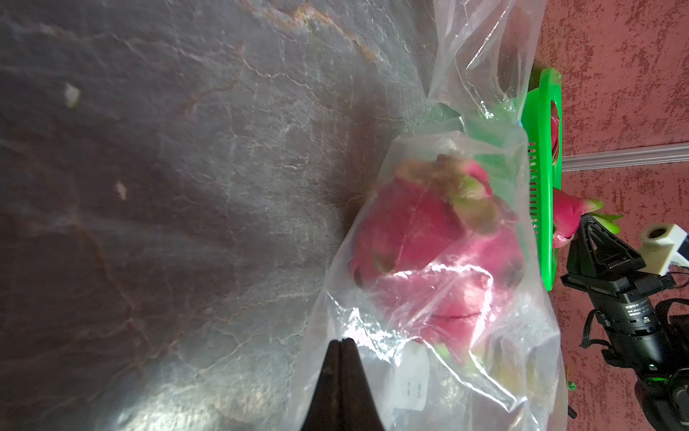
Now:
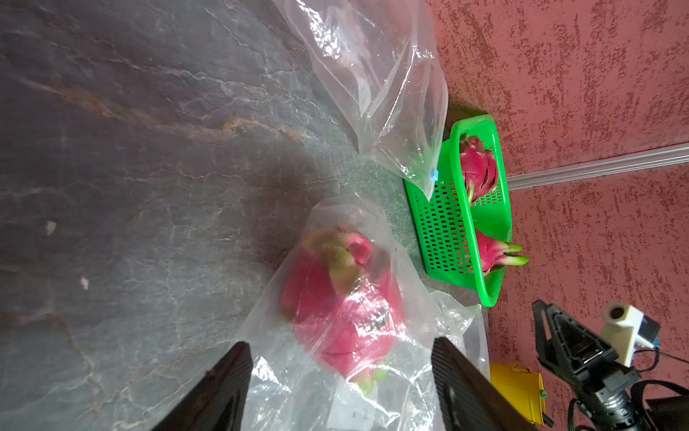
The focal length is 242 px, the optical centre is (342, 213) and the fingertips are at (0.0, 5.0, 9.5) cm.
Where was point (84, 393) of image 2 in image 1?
[123, 343]
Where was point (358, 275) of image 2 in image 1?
[493, 211]
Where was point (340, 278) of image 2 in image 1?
[470, 214]
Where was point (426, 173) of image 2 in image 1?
[511, 124]
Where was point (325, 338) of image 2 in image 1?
[445, 294]
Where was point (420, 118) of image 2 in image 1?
[521, 51]
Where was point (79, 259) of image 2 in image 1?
[113, 153]
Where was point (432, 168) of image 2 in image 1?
[517, 120]
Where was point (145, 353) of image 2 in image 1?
[198, 299]
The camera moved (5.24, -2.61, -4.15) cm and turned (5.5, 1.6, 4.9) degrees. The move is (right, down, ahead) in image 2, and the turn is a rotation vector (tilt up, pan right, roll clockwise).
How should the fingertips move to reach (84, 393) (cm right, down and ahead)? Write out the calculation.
Same point in image 1: (123, 343)
Lens distortion: small
With the camera's turn undone = (123, 343) rotated by (-5.5, -1.6, -4.9) degrees = (110, 400)
Parallax in x = 110 − 84 = 26 px
Pixels from centre = 110 − 342 = -232 px
Depth = (focal length × move right − pixels from centre × move ahead) ÷ parallax = (242 × 5.24 − (-232) × (-4.15)) ÷ 26 = (1268.08 − 962.8) ÷ 26 = 305.28 ÷ 26 = 11.7 cm
Right of the camera ≈ -12.5 cm
Down from the camera ≈ 8.1 cm
Offset = (right, down, depth) − fingertips = (-12.5, 8.1, 11.7) − (0.0, 5.0, 9.5) = (-12.5, 3.1, 2.2) cm
Between the fingers? no
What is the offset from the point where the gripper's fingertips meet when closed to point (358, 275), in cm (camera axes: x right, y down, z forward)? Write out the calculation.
Same point in image 1: (493, 211)
Lens distortion: small
With the camera's turn undone = (493, 211) rotated by (-5.5, -1.6, -4.9) degrees = (484, 222)
Parallax in x = 484 − 358 = 126 px
Pixels from centre = 484 − 342 = 142 px
Depth = (focal length × move right − pixels from centre × move ahead) ÷ parallax = (242 × 5.24 − 142 × (-4.15)) ÷ 126 = (1268.08 − (-589.3)) ÷ 126 = 1857.38 ÷ 126 = 14.7 cm
Right of the camera ≈ 1.0 cm
Down from the camera ≈ 3.5 cm
Offset = (right, down, depth) − fingertips = (1.0, 3.5, 14.7) − (0.0, 5.0, 9.5) = (1.0, -1.5, 5.2) cm
Between the fingers? no
